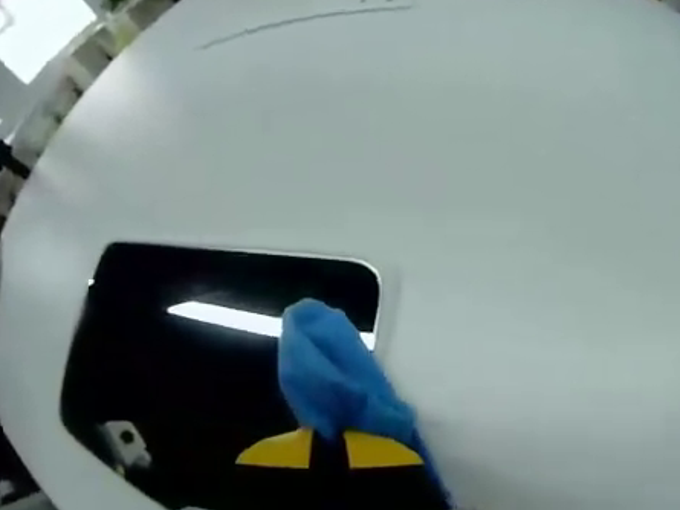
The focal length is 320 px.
which is deeper the spot at (286, 217) or the spot at (532, 339) -> the spot at (286, 217)
How much more depth does the spot at (123, 197) have than the spot at (358, 168)? -> 58 millimeters
The spot at (294, 150) farther than the spot at (509, 338) by? -> 81 millimeters
what is distance of the spot at (130, 454) to the camera -> 137 millimeters
Next, the distance between the spot at (123, 197) and the spot at (286, 217). -> 184 millimeters
How far off is the spot at (358, 168) from the spot at (532, 339)? -> 135 millimeters
